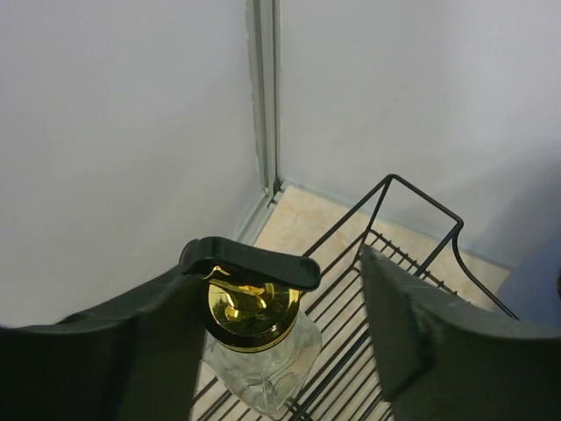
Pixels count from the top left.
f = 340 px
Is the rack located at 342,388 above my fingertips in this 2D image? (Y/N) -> N.
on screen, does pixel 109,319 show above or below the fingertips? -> In the photo, pixel 109,319 is below the fingertips.
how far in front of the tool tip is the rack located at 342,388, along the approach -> Roughly 3.2 centimeters ahead of the tips.
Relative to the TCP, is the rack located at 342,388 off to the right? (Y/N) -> Y
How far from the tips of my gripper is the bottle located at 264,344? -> About 4.2 centimeters straight-line.
